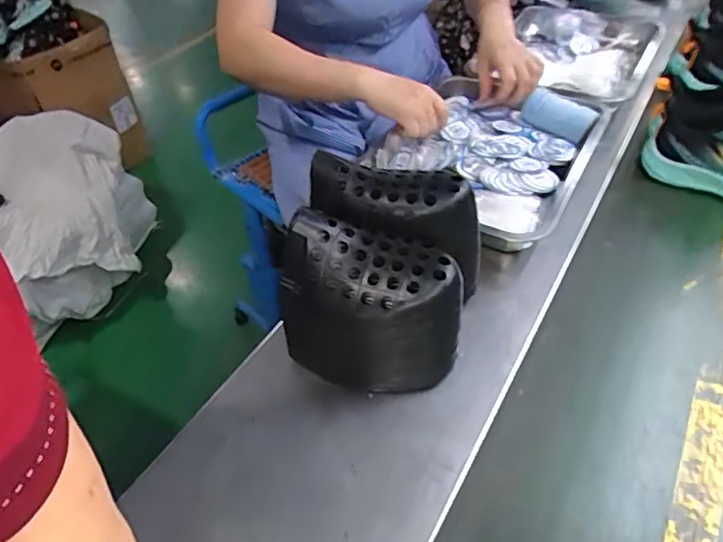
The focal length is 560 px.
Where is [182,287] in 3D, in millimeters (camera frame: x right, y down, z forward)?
(-506, 47, 1588)

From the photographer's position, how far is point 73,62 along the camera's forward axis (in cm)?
171.9

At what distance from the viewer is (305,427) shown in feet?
1.676

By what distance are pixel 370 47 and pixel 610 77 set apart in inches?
15.17

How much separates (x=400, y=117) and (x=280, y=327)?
1.037 feet

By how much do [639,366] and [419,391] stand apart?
236 millimetres

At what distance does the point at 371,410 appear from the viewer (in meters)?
0.517

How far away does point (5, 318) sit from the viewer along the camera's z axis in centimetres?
19.9

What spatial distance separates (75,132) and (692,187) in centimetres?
133.5

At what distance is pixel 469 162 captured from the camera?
2.372 ft

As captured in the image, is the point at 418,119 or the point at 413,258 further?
the point at 418,119

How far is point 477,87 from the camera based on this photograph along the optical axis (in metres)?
0.887

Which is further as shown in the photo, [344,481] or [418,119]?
[418,119]

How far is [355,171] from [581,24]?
625mm

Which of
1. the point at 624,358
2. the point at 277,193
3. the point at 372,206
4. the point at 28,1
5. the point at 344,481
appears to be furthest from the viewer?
the point at 28,1

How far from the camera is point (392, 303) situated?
18.45 inches

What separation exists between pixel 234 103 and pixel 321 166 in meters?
0.570

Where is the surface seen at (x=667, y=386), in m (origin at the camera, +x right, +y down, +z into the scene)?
(0.297, 0.112, 0.544)

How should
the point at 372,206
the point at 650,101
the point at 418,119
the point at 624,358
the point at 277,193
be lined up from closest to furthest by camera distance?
the point at 372,206
the point at 624,358
the point at 418,119
the point at 650,101
the point at 277,193

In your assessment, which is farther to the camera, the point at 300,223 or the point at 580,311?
the point at 580,311

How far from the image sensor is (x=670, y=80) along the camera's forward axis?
0.780 metres

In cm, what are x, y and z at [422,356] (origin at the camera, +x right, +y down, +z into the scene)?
(5.0, 7.1, 46.5)

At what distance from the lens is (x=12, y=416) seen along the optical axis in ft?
0.631
